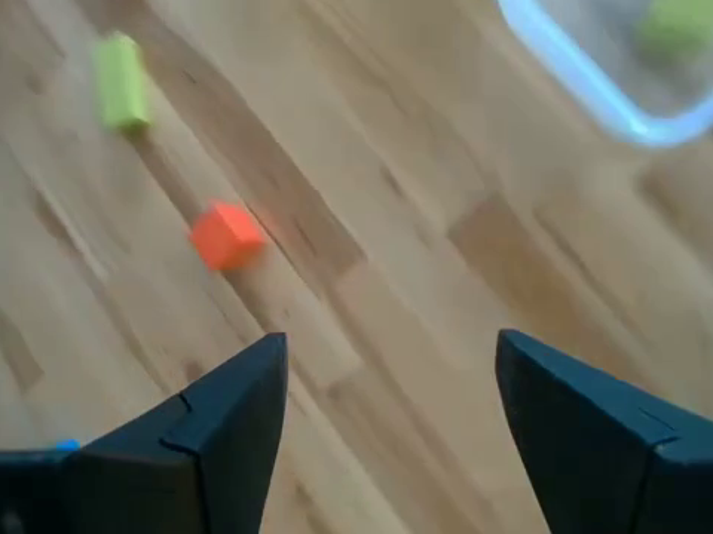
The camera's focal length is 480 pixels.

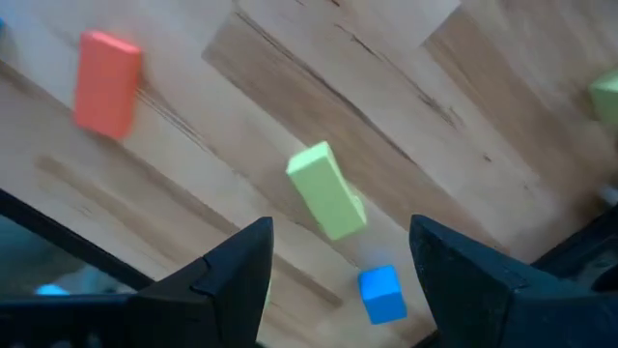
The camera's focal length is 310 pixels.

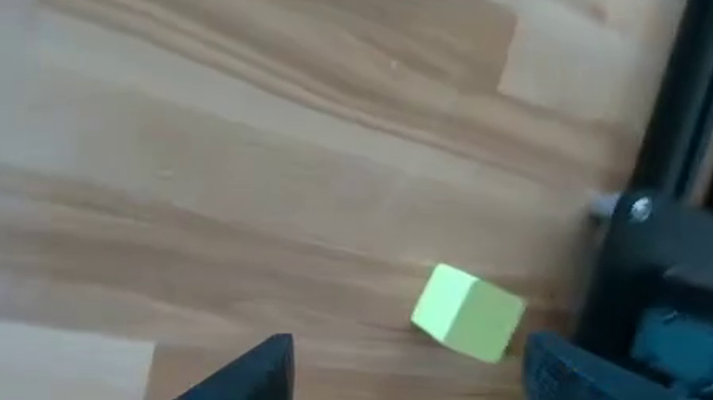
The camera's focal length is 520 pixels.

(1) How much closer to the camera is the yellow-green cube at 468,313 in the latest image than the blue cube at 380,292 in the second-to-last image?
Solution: 1.6in.
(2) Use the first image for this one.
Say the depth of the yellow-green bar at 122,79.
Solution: Approximately 13.2in.
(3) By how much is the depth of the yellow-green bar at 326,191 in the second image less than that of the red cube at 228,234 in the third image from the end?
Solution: 3.4in.
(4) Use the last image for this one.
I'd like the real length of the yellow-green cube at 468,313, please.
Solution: Approximately 1.7in.
